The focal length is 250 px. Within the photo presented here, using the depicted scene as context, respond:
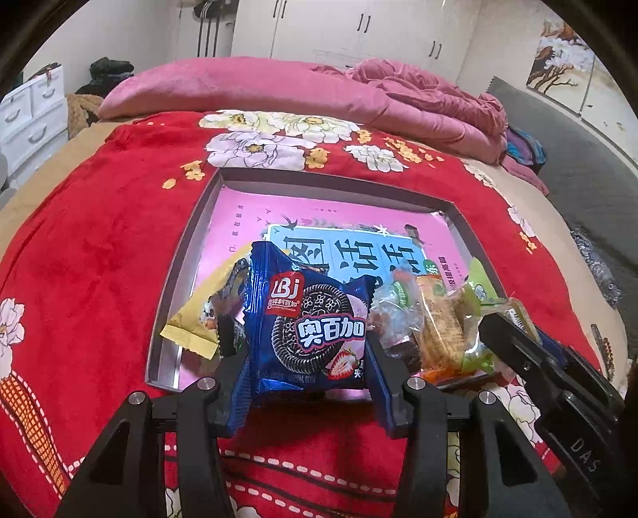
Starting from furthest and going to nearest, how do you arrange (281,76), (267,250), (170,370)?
(281,76)
(170,370)
(267,250)

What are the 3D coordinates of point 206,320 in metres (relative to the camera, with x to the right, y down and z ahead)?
(-0.062, 0.027, 0.130)

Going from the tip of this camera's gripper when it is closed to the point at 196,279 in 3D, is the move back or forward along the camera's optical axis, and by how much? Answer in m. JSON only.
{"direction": "forward", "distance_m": 0.051}

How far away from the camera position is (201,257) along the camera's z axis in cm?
19.5

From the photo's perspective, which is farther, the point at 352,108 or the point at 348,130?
the point at 352,108

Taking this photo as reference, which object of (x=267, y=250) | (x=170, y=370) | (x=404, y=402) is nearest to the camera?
(x=404, y=402)

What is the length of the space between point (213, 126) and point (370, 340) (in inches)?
17.57

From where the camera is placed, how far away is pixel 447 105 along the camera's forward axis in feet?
1.889

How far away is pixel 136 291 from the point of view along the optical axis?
0.163 m

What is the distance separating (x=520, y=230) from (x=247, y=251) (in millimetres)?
491

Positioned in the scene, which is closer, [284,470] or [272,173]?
[284,470]

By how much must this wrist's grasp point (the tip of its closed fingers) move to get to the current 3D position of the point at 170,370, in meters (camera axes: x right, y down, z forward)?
(-0.093, 0.028, 0.000)

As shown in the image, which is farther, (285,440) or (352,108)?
(352,108)

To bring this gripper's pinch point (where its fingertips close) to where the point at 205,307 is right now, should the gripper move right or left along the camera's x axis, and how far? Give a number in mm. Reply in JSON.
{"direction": "left", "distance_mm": 64}

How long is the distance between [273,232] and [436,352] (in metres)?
0.176

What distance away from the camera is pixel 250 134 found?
12.80 inches

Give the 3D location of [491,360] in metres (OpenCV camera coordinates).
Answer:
(0.135, 0.067, 0.144)

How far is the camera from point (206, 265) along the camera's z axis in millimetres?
192

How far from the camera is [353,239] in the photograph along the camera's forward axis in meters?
0.243

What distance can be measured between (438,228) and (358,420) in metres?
0.248

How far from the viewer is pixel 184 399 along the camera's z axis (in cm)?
6.6

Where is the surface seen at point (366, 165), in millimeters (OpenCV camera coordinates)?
(75, -156, 326)

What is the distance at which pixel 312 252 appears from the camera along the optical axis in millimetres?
224

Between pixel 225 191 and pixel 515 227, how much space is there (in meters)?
0.497

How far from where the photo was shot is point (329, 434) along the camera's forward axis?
0.132m

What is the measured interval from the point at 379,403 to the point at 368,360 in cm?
2.3

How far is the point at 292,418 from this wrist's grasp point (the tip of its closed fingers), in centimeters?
5.8
